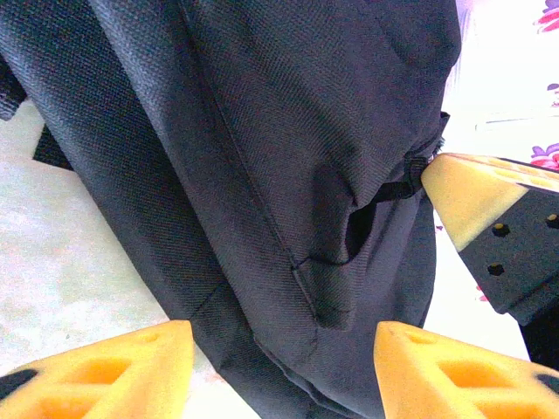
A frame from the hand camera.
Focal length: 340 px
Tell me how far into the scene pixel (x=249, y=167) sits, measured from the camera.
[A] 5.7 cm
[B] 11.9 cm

[B]

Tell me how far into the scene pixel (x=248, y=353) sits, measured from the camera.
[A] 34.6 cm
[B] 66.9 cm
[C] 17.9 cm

[C]

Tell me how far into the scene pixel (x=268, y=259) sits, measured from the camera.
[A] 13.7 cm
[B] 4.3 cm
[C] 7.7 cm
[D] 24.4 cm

[A]

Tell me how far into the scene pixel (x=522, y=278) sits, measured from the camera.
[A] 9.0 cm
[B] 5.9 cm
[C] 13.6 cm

[C]

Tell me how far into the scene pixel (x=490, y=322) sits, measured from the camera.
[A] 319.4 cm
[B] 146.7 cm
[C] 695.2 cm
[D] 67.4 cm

[D]

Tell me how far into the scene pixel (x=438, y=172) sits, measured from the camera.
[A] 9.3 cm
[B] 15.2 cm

[B]

